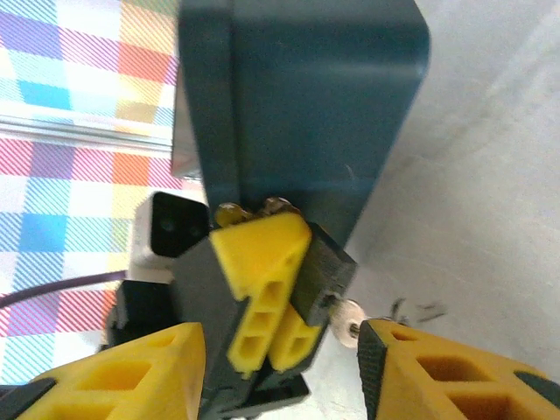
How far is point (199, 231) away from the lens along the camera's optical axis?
0.213 m

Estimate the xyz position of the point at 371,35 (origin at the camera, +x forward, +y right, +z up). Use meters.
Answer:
(0.098, 0.027, 0.050)

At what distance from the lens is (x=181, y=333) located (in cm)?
8.2

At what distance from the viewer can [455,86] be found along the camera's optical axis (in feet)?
0.587

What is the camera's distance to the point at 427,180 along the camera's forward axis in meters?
0.191

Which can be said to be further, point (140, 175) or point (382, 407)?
point (140, 175)

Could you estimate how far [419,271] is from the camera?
0.192 m

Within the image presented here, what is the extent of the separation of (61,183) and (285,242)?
33.64 inches

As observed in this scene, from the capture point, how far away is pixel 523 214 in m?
0.145

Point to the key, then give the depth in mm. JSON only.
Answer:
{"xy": [348, 311], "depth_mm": 121}

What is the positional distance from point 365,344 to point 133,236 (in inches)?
5.97

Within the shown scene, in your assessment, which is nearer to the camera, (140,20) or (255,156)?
(255,156)

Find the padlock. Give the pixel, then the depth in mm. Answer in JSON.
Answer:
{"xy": [328, 262], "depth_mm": 127}

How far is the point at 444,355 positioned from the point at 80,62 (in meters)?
0.733

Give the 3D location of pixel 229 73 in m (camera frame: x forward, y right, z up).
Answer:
(0.094, -0.013, 0.037)

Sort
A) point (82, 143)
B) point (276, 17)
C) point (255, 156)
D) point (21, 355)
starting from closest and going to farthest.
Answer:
point (276, 17), point (255, 156), point (21, 355), point (82, 143)

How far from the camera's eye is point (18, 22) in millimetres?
526

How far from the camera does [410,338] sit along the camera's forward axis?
0.258ft

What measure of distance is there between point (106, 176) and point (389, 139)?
2.877 ft
